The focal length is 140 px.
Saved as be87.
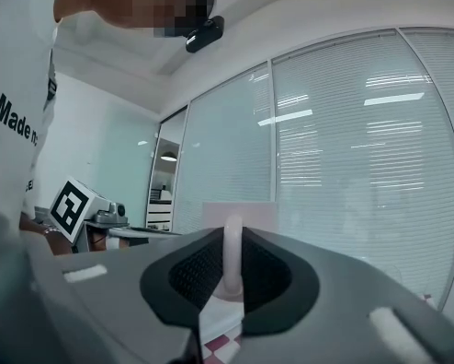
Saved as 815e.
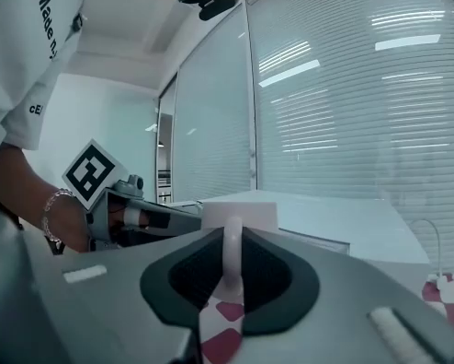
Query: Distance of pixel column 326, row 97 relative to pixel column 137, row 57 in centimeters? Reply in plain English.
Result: The straight-line distance between pixel column 137, row 57 and pixel column 326, row 97 is 366 cm.
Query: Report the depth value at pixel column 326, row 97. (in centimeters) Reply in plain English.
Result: The camera sees pixel column 326, row 97 at a depth of 42 cm.
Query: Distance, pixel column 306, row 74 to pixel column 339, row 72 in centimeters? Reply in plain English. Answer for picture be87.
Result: Taking depth into account, pixel column 306, row 74 and pixel column 339, row 72 are 26 cm apart.
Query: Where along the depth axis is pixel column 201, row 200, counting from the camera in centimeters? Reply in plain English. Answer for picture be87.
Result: By my estimate, pixel column 201, row 200 is 141 cm from the camera.
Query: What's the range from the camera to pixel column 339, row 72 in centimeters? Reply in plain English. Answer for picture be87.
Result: The depth of pixel column 339, row 72 is 63 cm.
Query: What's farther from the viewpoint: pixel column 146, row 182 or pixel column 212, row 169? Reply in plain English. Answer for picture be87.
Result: Of pixel column 146, row 182 and pixel column 212, row 169, the one with the larger depth is pixel column 146, row 182.
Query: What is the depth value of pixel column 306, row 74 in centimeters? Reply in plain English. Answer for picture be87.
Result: Pixel column 306, row 74 sits 81 cm from the camera.
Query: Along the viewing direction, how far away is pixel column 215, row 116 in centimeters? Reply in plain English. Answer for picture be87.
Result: The camera is separated from pixel column 215, row 116 by 143 cm.
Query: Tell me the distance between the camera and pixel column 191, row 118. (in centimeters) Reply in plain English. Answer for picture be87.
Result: Pixel column 191, row 118 lies at roughly 175 cm from the camera.
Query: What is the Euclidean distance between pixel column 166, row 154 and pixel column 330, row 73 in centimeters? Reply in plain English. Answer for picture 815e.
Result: Measured in 3D, the distance from pixel column 166, row 154 to pixel column 330, row 73 is 284 cm.
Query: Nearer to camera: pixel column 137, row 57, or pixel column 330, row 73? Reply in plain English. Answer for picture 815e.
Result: Looking at pixel column 137, row 57 and pixel column 330, row 73, the camera sits closer to pixel column 330, row 73.
